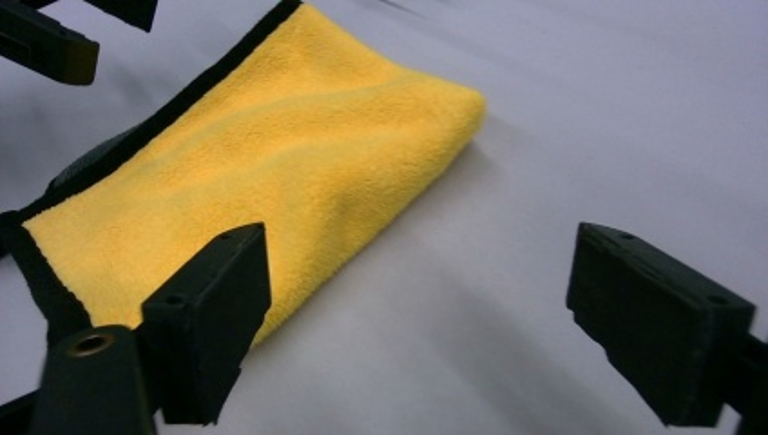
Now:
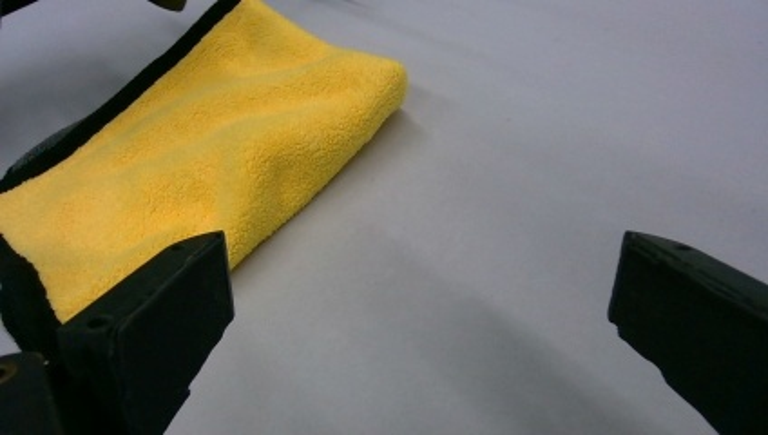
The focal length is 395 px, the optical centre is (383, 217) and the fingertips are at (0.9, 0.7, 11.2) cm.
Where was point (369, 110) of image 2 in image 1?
[445, 144]
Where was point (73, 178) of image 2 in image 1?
[119, 198]
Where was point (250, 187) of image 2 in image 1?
[315, 227]
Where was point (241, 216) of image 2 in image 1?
[305, 259]
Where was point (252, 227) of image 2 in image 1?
[315, 271]
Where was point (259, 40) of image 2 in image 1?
[316, 53]
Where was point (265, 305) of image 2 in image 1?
[317, 343]
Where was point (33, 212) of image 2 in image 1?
[78, 235]
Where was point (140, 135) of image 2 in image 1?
[189, 154]
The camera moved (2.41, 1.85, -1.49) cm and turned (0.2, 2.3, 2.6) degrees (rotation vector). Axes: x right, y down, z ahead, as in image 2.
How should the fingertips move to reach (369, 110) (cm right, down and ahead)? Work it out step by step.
Match in image 1: (445, 144)
Lens distortion: small
Corrected for the turn = (445, 144) rotated by (-0.2, -2.3, -2.6) degrees = (426, 143)
Parallax in x = 426 - 369 = 57 px
Pixels from centre = 426 - 383 = 43 px
Depth = (focal length * move right - pixels from centre * move ahead) / parallax = (395 * 2.41 - 43 * (-1.49)) / 57 = (951.95 - (-64.07)) / 57 = 1016.02 / 57 = 17.8 cm
Right of the camera = (x - centre x) * depth / focal length = (369 - 383) * 17.8 / 395 = -0.6 cm
Down from the camera = (y - centre y) * depth / focal length = (110 - 217) * 17.8 / 395 = -4.8 cm
From the fingertips = (right, down, depth) - fingertips = (-0.6, -4.8, 17.8) - (0.9, 0.7, 11.2) = (-1.5, -5.5, 6.6) cm
Between the fingers? no
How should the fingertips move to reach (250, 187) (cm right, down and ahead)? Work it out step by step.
Match in image 1: (315, 227)
Lens distortion: small
Corrected for the turn = (315, 227) rotated by (-0.2, -2.3, -2.6) degrees = (299, 232)
Parallax in x = 299 - 250 = 49 px
Pixels from centre = 299 - 383 = -84 px
Depth = (focal length * move right - pixels from centre * move ahead) / parallax = (395 * 2.41 - (-84) * (-1.49)) / 49 = (951.95 - 125.16) / 49 = 826.79 / 49 = 16.9 cm
Right of the camera = (x - centre x) * depth / focal length = (250 - 383) * 16.9 / 395 = -5.7 cm
Down from the camera = (y - centre y) * depth / focal length = (187 - 217) * 16.9 / 395 = -1.3 cm
From the fingertips = (right, down, depth) - fingertips = (-5.7, -1.3, 16.9) - (0.9, 0.7, 11.2) = (-6.6, -2.0, 5.7) cm
Between the fingers? no
